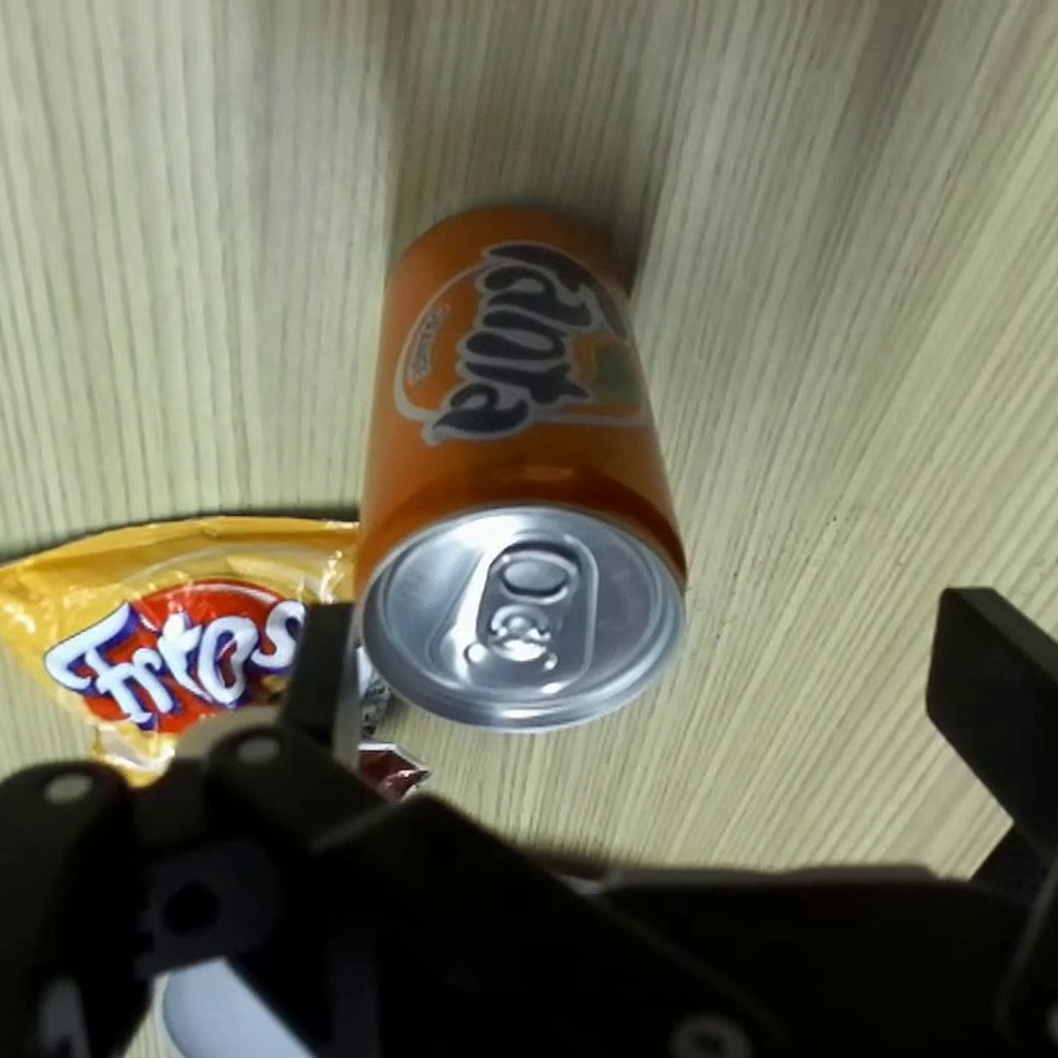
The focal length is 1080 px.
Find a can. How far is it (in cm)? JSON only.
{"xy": [522, 563], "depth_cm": 17.2}
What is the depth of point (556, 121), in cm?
22.7
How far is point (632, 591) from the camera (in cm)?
17.5
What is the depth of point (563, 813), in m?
0.386
